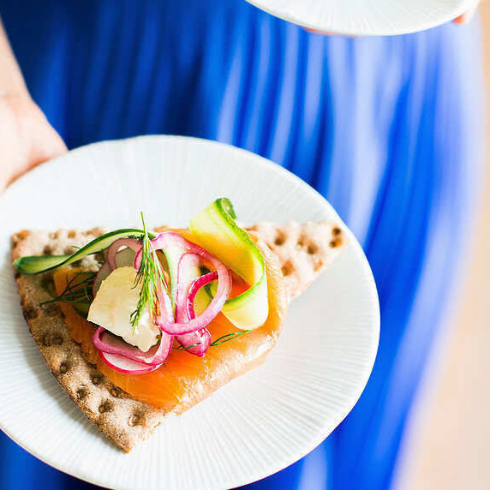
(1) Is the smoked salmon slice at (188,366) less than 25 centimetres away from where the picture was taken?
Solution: No
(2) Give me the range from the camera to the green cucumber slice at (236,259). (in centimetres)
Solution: 46.5 centimetres
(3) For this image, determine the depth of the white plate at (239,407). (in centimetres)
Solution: 45.6 centimetres
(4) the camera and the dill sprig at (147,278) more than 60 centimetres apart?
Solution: No
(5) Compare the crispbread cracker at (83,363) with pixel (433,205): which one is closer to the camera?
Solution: The crispbread cracker at (83,363)
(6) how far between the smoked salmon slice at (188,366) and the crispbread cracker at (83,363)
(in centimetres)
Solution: 4.7 centimetres
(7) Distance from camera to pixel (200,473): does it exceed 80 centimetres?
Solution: No
